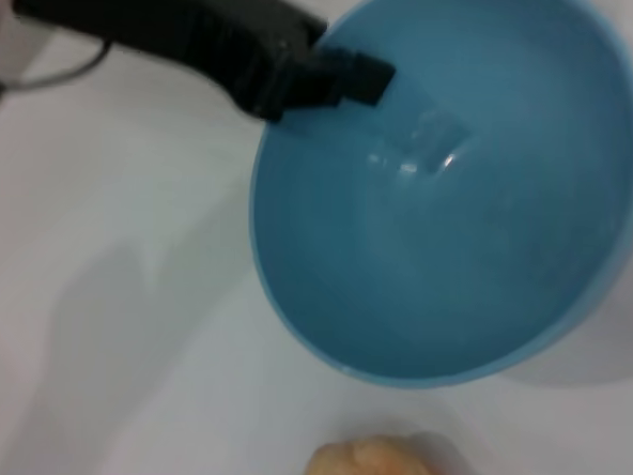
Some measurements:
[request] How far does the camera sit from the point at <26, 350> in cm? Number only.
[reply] 45.4
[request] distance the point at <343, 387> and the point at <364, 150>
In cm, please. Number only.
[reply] 11.8
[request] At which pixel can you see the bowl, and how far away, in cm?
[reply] <450, 198>, 31.7 centimetres
